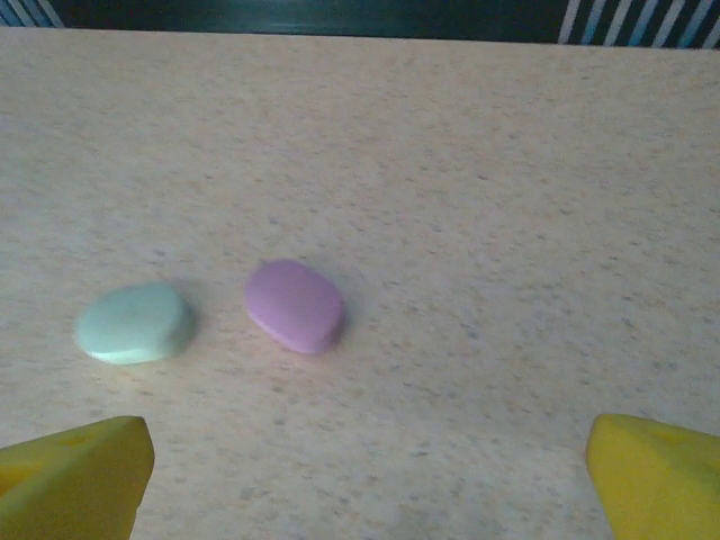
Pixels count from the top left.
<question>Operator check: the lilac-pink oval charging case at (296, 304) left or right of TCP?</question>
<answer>left</answer>
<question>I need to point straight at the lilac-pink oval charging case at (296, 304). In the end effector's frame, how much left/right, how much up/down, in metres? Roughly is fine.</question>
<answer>0.04 metres to the left, then 0.05 metres down</answer>
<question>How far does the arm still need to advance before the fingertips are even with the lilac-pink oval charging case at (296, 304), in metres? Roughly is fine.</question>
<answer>0.14 metres</answer>
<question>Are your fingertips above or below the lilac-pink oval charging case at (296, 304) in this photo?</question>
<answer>below</answer>
